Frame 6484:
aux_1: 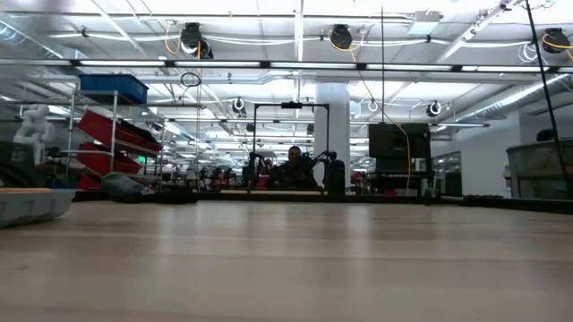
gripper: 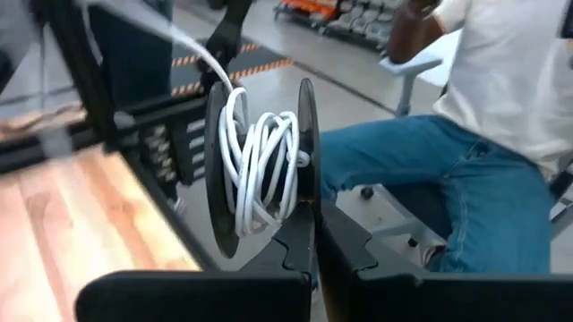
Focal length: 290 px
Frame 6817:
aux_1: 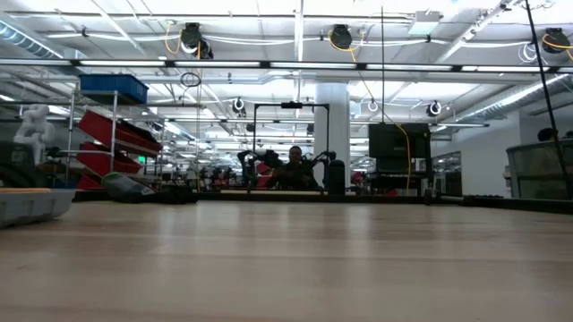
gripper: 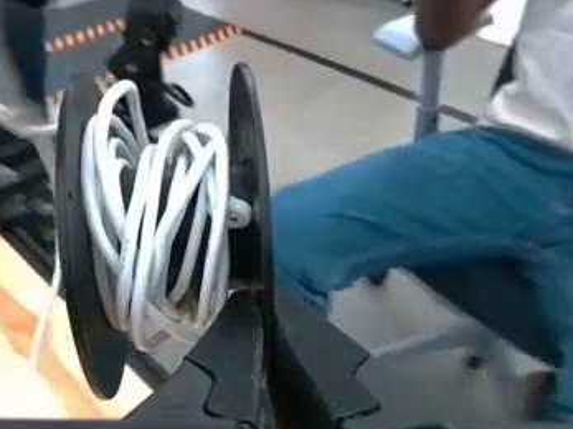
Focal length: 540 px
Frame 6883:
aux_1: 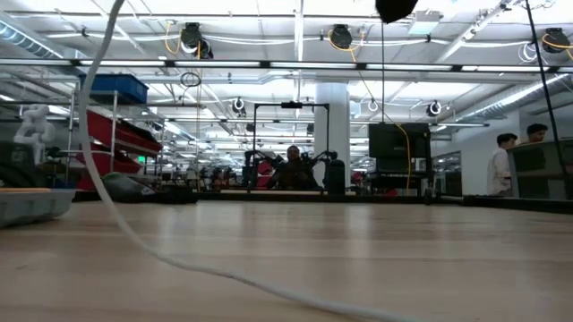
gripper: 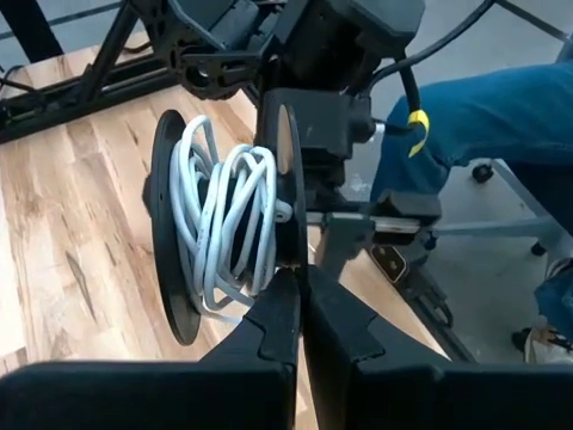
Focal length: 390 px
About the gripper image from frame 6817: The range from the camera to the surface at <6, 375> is 0.39 metres.
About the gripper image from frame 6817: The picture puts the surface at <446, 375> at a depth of 1.28 metres.
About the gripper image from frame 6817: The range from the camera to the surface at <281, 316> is 0.09 metres.
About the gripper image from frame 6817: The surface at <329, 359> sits 0.07 metres from the camera.
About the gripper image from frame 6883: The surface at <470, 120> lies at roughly 0.63 metres from the camera.
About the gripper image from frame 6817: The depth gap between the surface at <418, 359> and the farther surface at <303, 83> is 1.03 metres.
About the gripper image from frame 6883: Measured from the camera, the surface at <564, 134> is 0.62 metres away.
